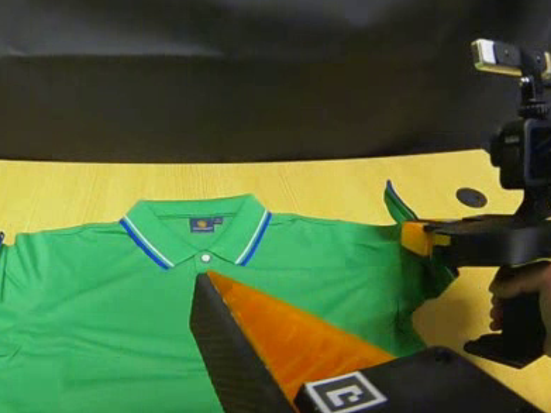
Can you tell me whether the wooden table at 41,189 or the green polo shirt at 97,379 is closer to the camera?
the green polo shirt
Report the depth value at the spot at pixel 247,306. A rough figure will do.
142mm
Work out how far the spot at pixel 3,154 is from the camera's viewpoint. A rough figure will do.
542mm
How much farther into the scene does the spot at pixel 135,86 lie than the spot at pixel 112,405? A rough figure will do.
224mm
The spot at pixel 248,37: more than 650mm from the lens or not?
no
